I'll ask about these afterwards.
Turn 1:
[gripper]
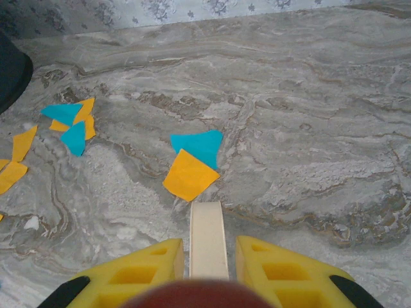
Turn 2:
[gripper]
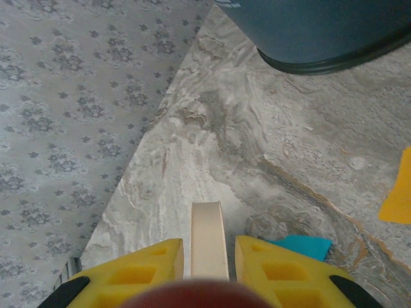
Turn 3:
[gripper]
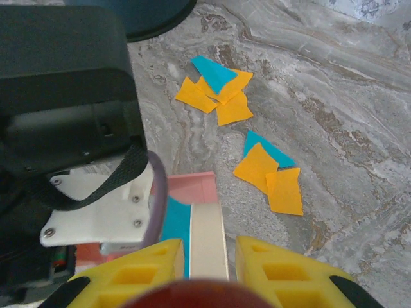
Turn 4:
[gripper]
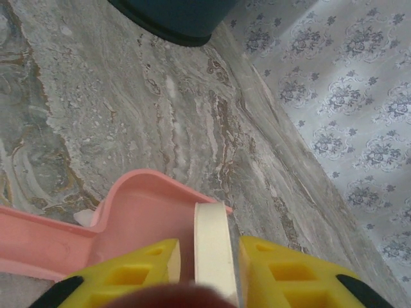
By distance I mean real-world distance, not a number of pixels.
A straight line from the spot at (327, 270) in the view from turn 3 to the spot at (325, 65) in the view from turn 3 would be 37 cm long.
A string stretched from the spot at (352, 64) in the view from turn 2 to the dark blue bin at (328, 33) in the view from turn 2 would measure 4 cm.
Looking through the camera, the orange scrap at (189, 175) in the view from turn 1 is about 32 cm away.
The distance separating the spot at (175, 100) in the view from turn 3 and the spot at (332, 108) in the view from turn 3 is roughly 21 cm.
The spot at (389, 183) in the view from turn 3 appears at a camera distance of 28 cm.
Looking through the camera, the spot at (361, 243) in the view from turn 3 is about 26 cm away.
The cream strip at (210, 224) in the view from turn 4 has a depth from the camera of 10 cm.
